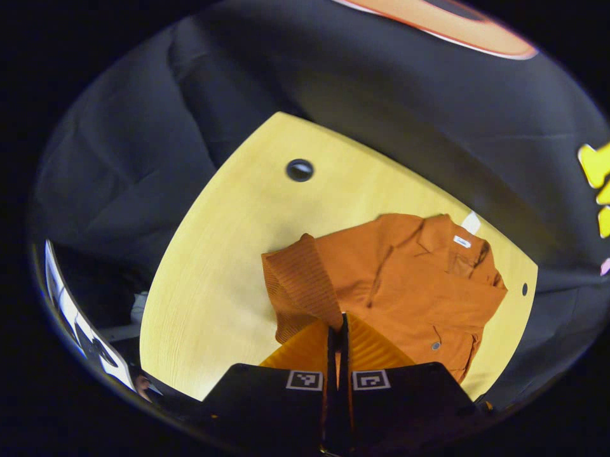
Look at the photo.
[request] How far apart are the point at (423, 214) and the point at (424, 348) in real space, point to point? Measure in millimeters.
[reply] ~320 millimeters
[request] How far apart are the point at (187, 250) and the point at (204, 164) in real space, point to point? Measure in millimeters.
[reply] ~396 millimeters
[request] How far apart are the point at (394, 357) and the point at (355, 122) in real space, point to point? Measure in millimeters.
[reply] ~358 millimeters
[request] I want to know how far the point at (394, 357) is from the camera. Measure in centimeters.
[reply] Somewhere near 7 centimeters.
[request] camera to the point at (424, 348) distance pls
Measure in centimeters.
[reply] The camera is 28 centimeters from the point at (424, 348).
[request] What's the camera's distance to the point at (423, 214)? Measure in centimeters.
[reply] It's 36 centimeters away.
